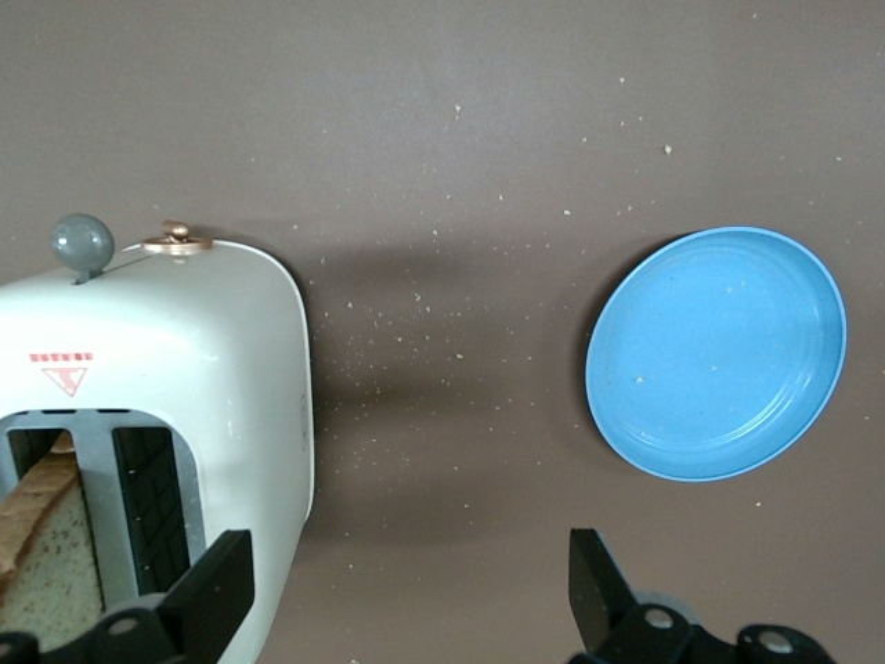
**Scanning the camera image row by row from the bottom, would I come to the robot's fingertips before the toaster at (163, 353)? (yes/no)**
Yes.

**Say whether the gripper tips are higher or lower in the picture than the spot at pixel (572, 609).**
The gripper tips are higher in the picture.

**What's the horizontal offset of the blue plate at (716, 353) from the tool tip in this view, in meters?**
0.217 m to the right, approximately.

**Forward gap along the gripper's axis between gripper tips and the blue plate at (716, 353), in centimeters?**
Estimated 24.8 cm.

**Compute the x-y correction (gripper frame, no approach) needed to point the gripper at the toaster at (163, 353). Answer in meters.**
Shift 0.105 m to the left and 0.051 m up.

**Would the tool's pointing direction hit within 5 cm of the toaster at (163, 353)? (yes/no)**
No

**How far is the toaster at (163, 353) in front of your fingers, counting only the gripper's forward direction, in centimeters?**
Roughly 5.7 cm ahead of the tips.

